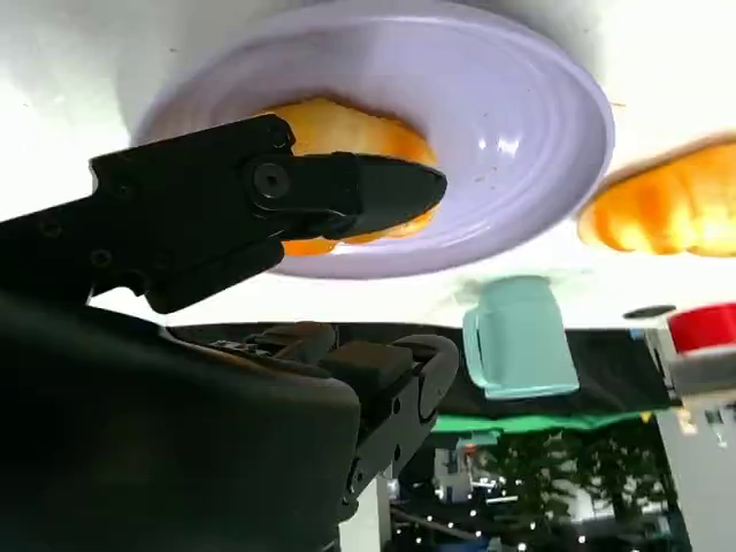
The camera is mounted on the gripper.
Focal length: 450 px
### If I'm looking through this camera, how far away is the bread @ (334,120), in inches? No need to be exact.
Roughly 6 inches

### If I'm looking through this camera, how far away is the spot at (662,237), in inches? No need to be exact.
Roughly 9 inches

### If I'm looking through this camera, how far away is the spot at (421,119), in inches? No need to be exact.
Roughly 7 inches

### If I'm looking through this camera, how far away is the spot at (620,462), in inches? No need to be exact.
Roughly 138 inches

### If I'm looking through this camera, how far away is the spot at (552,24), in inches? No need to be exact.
Roughly 6 inches

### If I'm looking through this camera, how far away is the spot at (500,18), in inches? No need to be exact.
Roughly 5 inches

